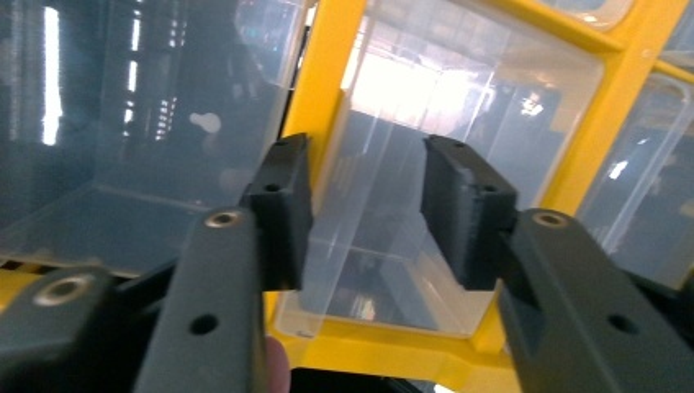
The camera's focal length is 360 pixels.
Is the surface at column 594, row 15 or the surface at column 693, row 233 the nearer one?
surface at column 594, row 15
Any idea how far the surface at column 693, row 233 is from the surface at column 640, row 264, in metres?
0.025
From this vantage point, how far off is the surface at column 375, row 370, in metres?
0.132
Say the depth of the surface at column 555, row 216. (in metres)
0.081
